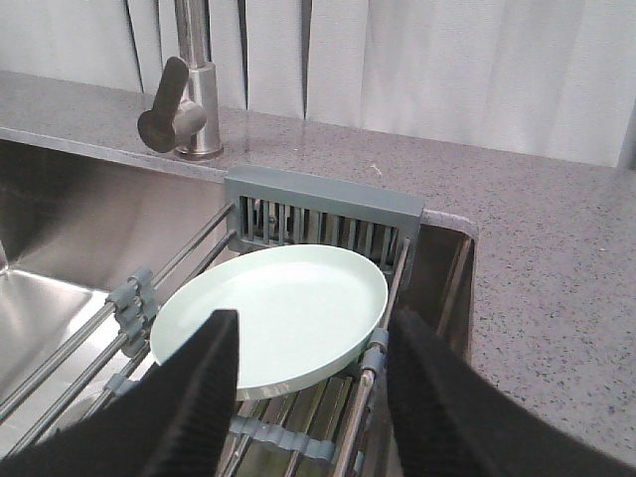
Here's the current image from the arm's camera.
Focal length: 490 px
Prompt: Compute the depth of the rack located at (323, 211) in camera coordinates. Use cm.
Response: About 46.1 cm

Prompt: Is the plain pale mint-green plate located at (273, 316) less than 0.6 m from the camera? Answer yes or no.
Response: Yes

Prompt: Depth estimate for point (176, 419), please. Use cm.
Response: About 7.2 cm

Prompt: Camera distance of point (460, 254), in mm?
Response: About 437 mm

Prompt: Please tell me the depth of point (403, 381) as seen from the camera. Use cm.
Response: About 10.3 cm

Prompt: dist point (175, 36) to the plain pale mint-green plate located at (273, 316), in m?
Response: About 0.418 m

